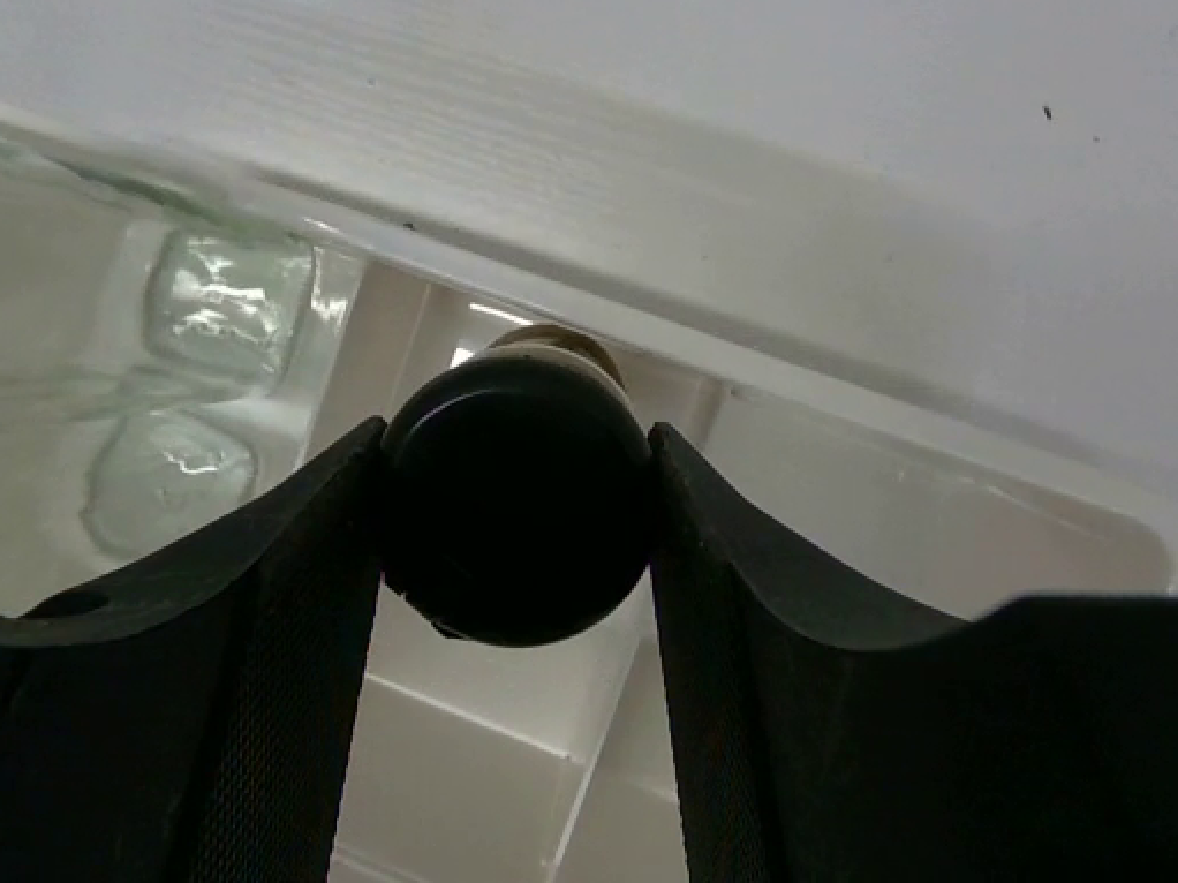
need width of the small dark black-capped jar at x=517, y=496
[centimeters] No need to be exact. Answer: 4
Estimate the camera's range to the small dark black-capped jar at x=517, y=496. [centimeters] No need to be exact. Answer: 12
